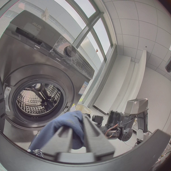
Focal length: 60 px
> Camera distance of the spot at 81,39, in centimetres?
Approx. 94.5 centimetres.
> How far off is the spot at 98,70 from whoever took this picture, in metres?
Approx. 2.212 metres.
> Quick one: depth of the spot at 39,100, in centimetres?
Approx. 48.3 centimetres.
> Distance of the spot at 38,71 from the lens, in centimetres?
Approx. 19.0 centimetres.
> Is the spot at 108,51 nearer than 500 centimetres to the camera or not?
Yes.
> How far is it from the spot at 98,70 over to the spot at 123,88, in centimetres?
Approx. 131.7 centimetres.
